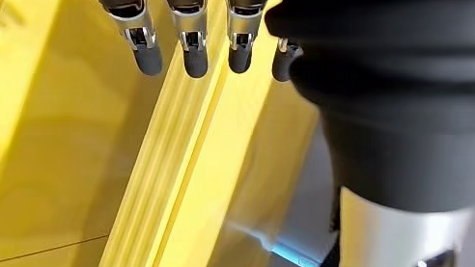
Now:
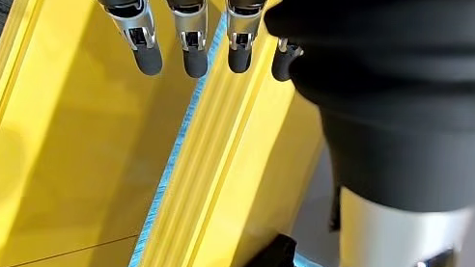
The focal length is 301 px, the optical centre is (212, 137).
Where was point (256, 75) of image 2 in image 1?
hidden
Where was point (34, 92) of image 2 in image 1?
[3, 76]
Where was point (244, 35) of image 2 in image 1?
on the gripper
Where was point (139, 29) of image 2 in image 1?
on the gripper
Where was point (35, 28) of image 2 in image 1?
[1, 7]
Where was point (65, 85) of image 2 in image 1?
[38, 70]
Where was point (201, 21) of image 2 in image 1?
on the gripper
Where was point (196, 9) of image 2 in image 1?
on the gripper
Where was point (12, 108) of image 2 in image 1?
out of view
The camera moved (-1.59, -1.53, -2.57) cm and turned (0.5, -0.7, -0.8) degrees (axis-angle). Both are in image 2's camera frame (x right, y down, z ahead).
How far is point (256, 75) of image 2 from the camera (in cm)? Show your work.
In image 1: hidden, so can't triangulate
Depth ≈ 21.7 cm
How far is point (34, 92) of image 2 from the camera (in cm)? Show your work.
In image 1: (3, 76)
Lens distortion: small
Corrected for the turn = (3, 76) rotated by (-0.5, 0.7, 0.8) degrees = (10, 76)
Shift in x = 10 − 34 = -24 px
Pixels from centre = 10 − 212 = -202 px
Depth = (focal length × move right − pixels from centre × move ahead) / shift = (301 × (-1.59) − (-202) × (-2.57)) / (-24) = (-478.59 − 519.14) / (-24) = -997.73 / (-24) = 41.6 cm
